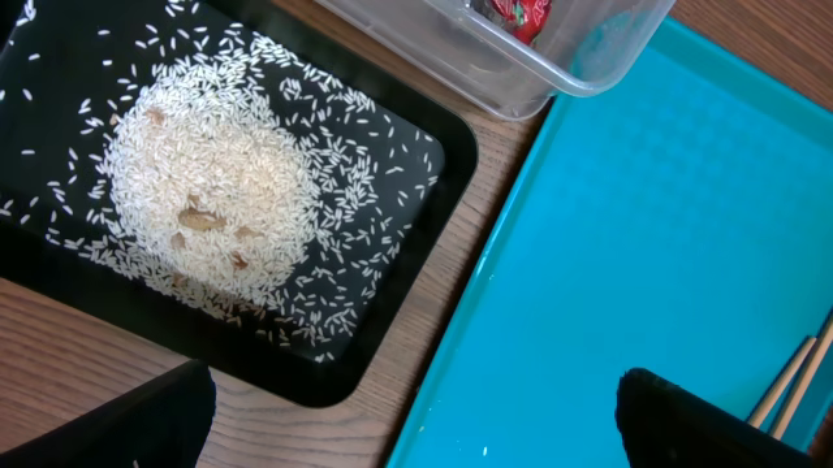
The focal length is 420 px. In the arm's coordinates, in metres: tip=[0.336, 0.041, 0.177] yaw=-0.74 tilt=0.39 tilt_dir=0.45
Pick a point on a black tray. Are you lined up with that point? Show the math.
Black tray: at (39, 265)
Going straight down, the gripper lands at: (374, 260)
Offset right in the picture: about -0.189 m
Offset up in the picture: about 0.001 m
Picture right, in the arm's axes = (cos(yaw), sin(yaw)) = (cos(-0.74), sin(-0.74)) = (0.738, -0.674)
Picture up, in the arm's axes = (-sin(yaw), cos(yaw)) = (0.674, 0.738)
Move = offset right * picture right + offset up * picture up = -0.189 * (0.738, -0.674) + 0.001 * (0.674, 0.738) = (-0.139, 0.128) m
Target = tip + move = (0.336, 0.041) + (-0.139, 0.128) = (0.197, 0.169) m
Distance to move = sqrt((-0.139)^2 + 0.128^2) = 0.189 m
Lined up (within 0.02 m)? 0.189 >= 0.02, so no
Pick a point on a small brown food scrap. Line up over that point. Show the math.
Small brown food scrap: at (198, 220)
Going straight down, the gripper lands at: (374, 260)
Offset right in the picture: about -0.105 m
Offset up in the picture: about 0.026 m
Picture right, in the arm's axes = (cos(yaw), sin(yaw)) = (cos(-0.74), sin(-0.74)) = (0.738, -0.674)
Picture up, in the arm's axes = (-sin(yaw), cos(yaw)) = (0.674, 0.738)
Move = offset right * picture right + offset up * picture up = -0.105 * (0.738, -0.674) + 0.026 * (0.674, 0.738) = (-0.060, 0.090) m
Target = tip + move = (0.336, 0.041) + (-0.060, 0.090) = (0.276, 0.131) m
Distance to move = sqrt((-0.060)^2 + 0.090^2) = 0.108 m
Lined up before the move (within 0.02 m)? 0.108 >= 0.02, so no
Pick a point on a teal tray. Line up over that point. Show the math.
Teal tray: at (655, 268)
Going straight down, the gripper lands at: (374, 260)
Offset right in the picture: about 0.200 m
Offset up in the picture: about -0.008 m
Picture right, in the arm's axes = (cos(yaw), sin(yaw)) = (cos(-0.74), sin(-0.74)) = (0.738, -0.674)
Picture up, in the arm's axes = (-sin(yaw), cos(yaw)) = (0.674, 0.738)
Move = offset right * picture right + offset up * picture up = 0.200 * (0.738, -0.674) + (-0.008) * (0.674, 0.738) = (0.142, -0.141) m
Target = tip + move = (0.336, 0.041) + (0.142, -0.141) = (0.478, -0.100) m
Distance to move = sqrt(0.142^2 + (-0.141)^2) = 0.200 m
Lined up before the move (within 0.02 m)? 0.200 >= 0.02, so no
